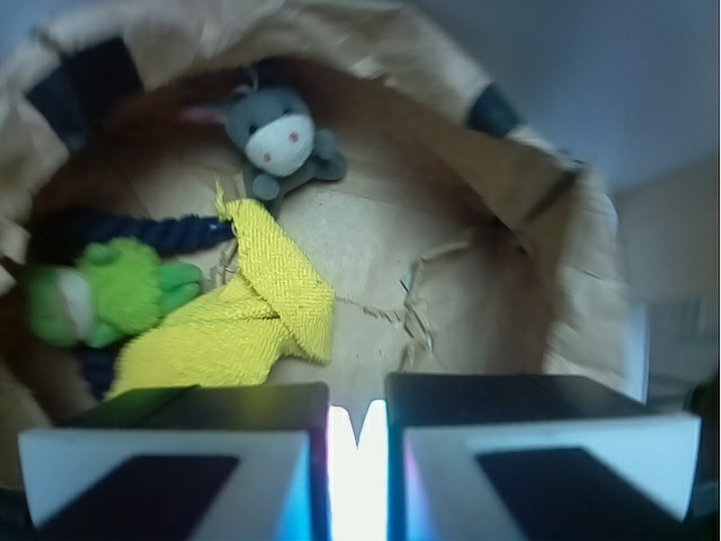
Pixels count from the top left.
| nearer of the brown paper bag at x=530, y=182 and the point at x=482, y=346 | The brown paper bag at x=530, y=182 |
| nearer of the point at x=176, y=204 and the point at x=78, y=352 | The point at x=78, y=352 |
| nearer of the point at x=403, y=358 and the point at x=404, y=78 | The point at x=404, y=78 |
| nearer of the point at x=144, y=303 and the point at x=127, y=185 | The point at x=144, y=303 |
